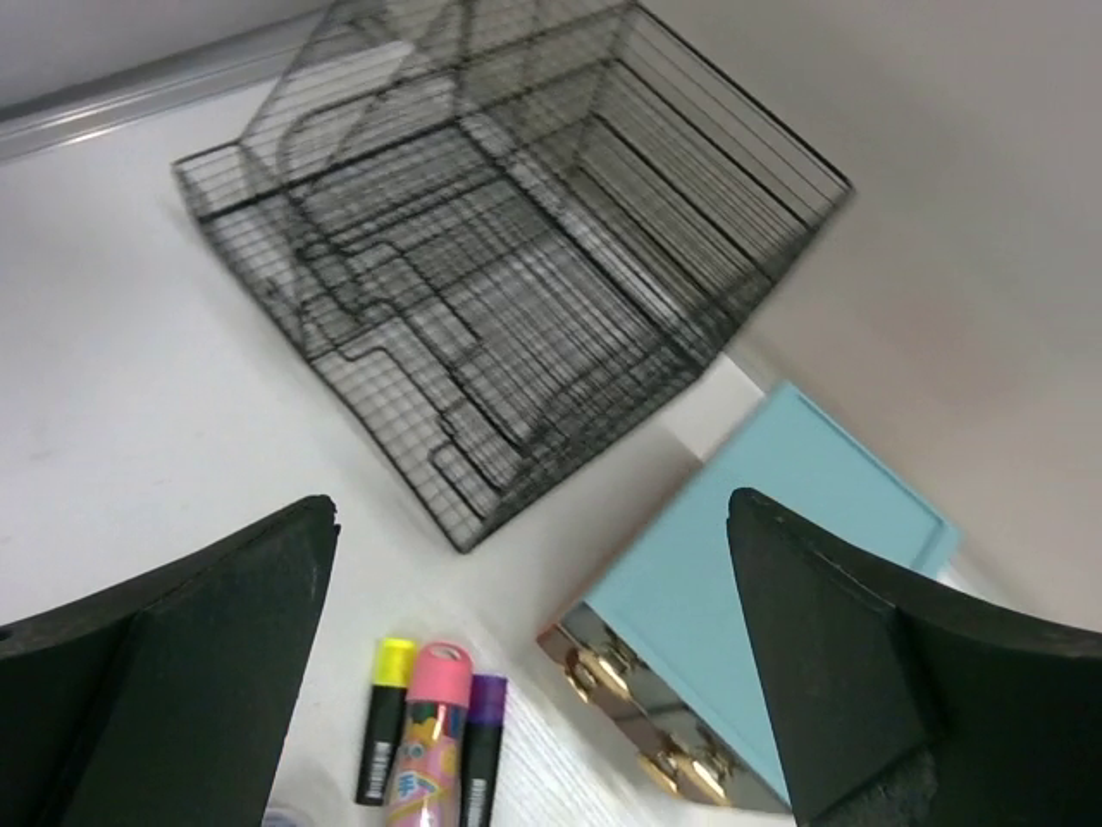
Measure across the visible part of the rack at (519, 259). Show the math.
Actual size ≈ 41.3 cm
Edges: (306, 362), (691, 47)
Apparent size = √((691 - 306)² + (362 - 47)²) = 497 px
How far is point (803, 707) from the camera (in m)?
0.105
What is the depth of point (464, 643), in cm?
50.4
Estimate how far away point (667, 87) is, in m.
0.578
